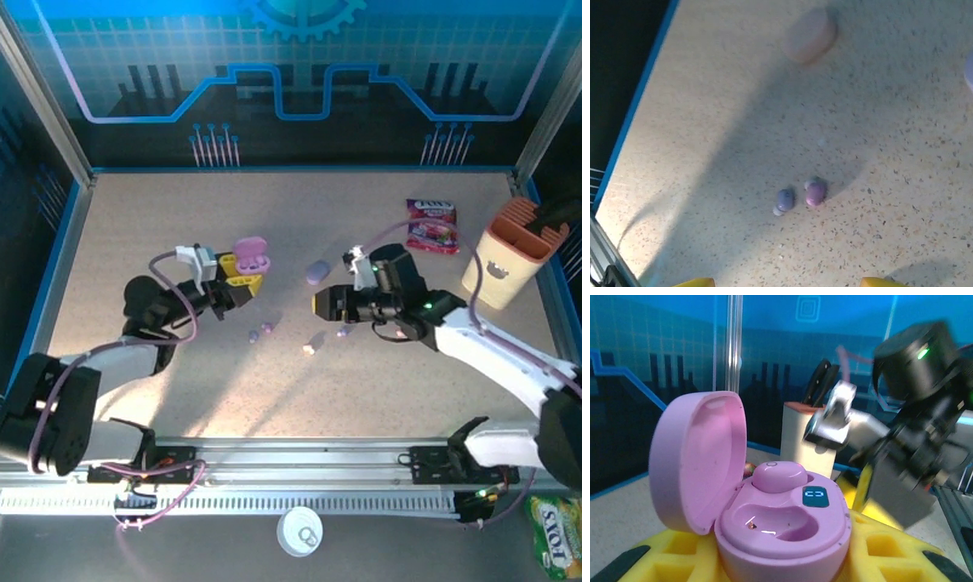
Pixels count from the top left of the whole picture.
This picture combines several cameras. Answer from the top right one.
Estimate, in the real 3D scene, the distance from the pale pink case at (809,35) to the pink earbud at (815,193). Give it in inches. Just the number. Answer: 6.4
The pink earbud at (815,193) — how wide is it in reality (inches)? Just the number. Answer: 0.8
